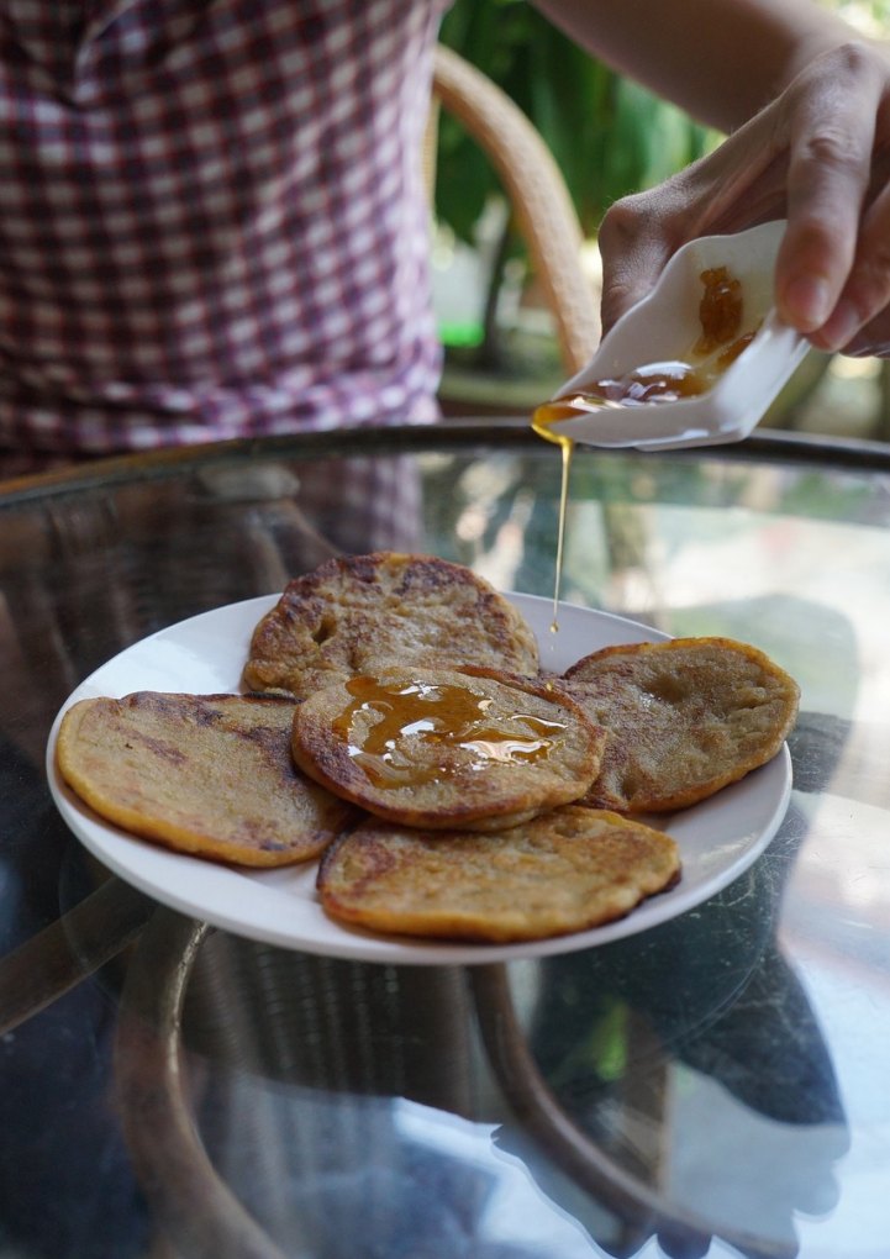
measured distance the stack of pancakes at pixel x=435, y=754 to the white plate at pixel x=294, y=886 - 6.5 cm.
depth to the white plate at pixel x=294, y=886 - 57.1 cm.
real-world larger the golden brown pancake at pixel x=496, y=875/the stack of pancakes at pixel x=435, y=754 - The stack of pancakes.
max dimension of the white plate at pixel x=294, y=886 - 22.2 cm.
